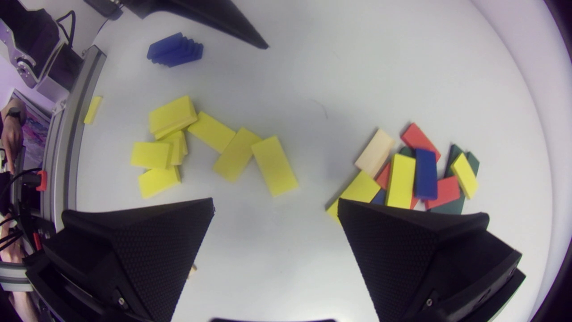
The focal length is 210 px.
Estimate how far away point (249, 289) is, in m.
0.131
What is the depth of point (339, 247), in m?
0.135
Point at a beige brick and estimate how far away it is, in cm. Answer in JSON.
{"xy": [375, 153], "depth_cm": 14.9}
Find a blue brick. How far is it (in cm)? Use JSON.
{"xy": [425, 174], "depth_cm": 12.9}
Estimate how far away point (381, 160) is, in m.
0.147
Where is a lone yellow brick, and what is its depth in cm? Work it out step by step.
Position in the image: (273, 166)
Opposite edges: (262, 140), (285, 191)
Size in the image = √((285 − 262)² + (191 − 140)²) = 56 px
True size ≈ 4.2 cm
Depth = focal length × true size / size in the image = 210 × 4.2 / 56 = 15.8 cm
